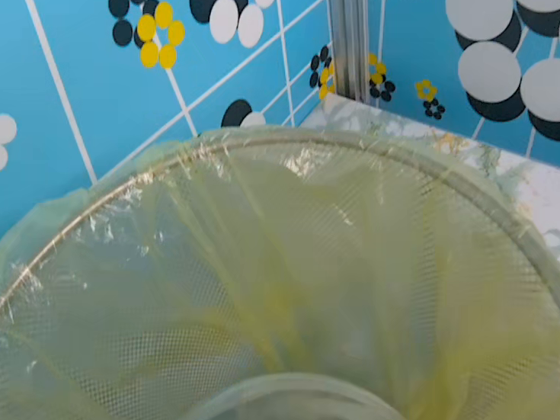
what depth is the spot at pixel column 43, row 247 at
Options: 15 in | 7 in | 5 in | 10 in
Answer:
10 in
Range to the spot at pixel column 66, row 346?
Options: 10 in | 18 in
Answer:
10 in
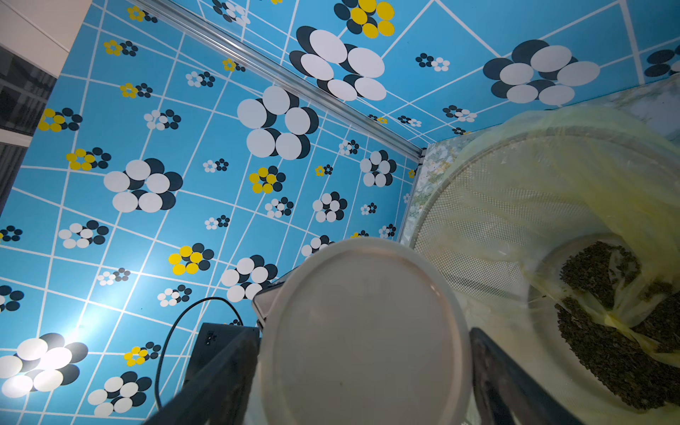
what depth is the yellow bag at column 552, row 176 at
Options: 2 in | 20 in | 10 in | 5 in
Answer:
10 in
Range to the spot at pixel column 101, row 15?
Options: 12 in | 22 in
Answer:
22 in
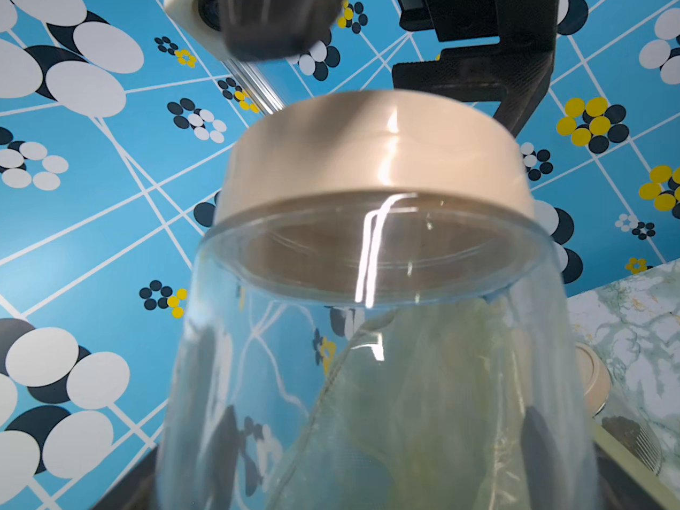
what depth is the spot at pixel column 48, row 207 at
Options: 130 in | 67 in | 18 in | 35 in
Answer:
18 in
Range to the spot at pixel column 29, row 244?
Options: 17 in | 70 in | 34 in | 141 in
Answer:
17 in
